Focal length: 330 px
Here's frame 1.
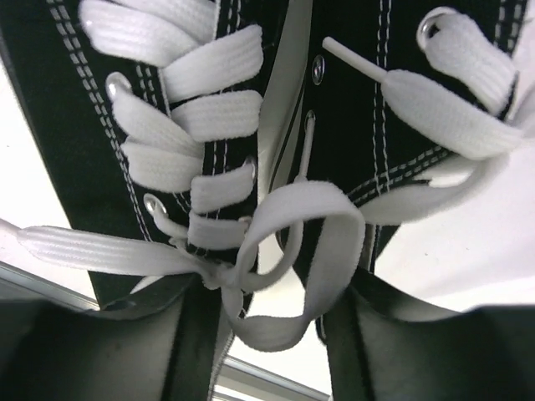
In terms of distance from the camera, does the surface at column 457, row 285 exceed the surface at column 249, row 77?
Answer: Yep
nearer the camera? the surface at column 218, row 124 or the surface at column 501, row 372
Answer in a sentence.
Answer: Of the surface at column 218, row 124 and the surface at column 501, row 372, the camera is closer to the surface at column 501, row 372.
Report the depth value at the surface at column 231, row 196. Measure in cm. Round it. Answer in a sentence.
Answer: From the lens, the surface at column 231, row 196 is about 10 cm away.
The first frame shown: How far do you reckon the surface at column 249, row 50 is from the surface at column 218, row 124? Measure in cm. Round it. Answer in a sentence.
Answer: The vector from the surface at column 249, row 50 to the surface at column 218, row 124 has a length of 2 cm.
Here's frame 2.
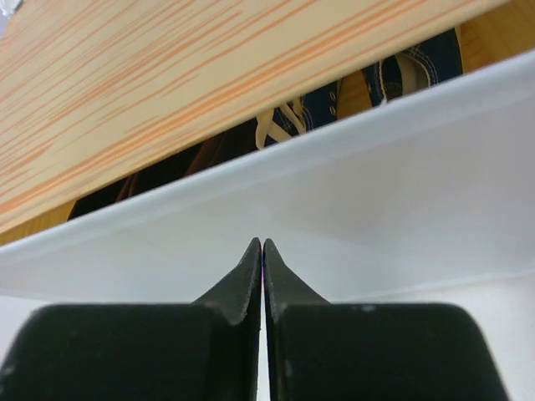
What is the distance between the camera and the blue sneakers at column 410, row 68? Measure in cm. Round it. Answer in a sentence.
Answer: The blue sneakers at column 410, row 68 sit 23 cm from the camera.
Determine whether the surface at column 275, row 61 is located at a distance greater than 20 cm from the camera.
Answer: Nope
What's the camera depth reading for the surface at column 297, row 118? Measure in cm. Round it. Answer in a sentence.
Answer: The surface at column 297, row 118 sits 26 cm from the camera.
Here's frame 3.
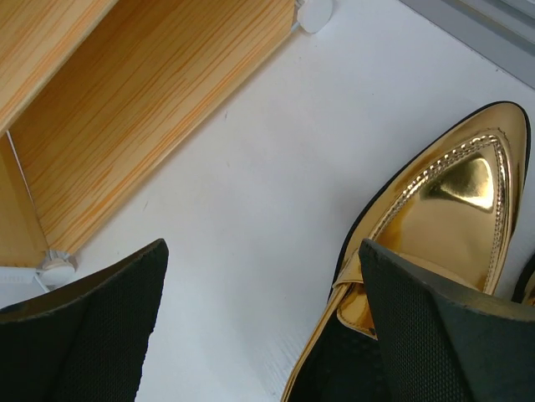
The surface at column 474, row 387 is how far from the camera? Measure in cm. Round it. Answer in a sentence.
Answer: The surface at column 474, row 387 sits 7 cm from the camera.
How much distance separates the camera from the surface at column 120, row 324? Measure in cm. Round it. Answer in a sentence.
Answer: Relative to the camera, the surface at column 120, row 324 sits at a depth of 10 cm.
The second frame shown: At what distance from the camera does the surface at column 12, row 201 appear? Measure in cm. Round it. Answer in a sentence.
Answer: The distance between the lens and the surface at column 12, row 201 is 19 cm.
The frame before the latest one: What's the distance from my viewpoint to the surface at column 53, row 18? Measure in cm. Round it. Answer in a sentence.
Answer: By my estimate, the surface at column 53, row 18 is 28 cm from the camera.
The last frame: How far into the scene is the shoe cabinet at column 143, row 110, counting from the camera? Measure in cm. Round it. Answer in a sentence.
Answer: The scene depth at the shoe cabinet at column 143, row 110 is 38 cm.
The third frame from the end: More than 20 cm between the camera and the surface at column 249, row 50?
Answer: Nope
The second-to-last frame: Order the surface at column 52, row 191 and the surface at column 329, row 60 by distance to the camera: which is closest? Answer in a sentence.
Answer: In the depth comparison of the surface at column 52, row 191 and the surface at column 329, row 60, the closer one is the surface at column 329, row 60.
